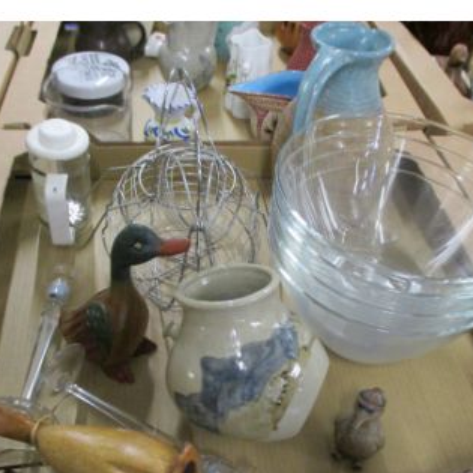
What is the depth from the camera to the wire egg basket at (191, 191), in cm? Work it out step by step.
Edge pixels: (159, 86), (257, 254)
Actual size across the line of sight ≈ 18.8 cm
Size in pixels = √((257 - 159)² + (254 - 86)²) = 194 px
Focal length ≈ 590 px
Depth = focal length × actual size / size in pixels = 590 × 18.8 / 194 = 57.2 cm
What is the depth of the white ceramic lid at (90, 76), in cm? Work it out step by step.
Edge pixels: (50, 73), (130, 73)
Actual size across the line of sight ≈ 8.8 cm
Size in pixels = 130 - 50 = 80 px
Depth = focal length × actual size / size in pixels = 590 × 8.8 / 80 = 64.9 cm
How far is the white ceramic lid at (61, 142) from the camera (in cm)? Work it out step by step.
Edge pixels: (25, 139), (90, 139)
Actual size across the line of sight ≈ 5.4 cm
Size in pixels = 90 - 25 = 65 px
Depth = focal length × actual size / size in pixels = 590 × 5.4 / 65 = 49.0 cm
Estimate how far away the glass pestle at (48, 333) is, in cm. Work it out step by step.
Edge pixels: (63, 276), (21, 401)
Actual size across the line of sight ≈ 10.3 cm
Size in pixels = √((63 - 21)² + (401 - 276)²) = 132 px
Depth = focal length × actual size / size in pixels = 590 × 10.3 / 132 = 46.0 cm
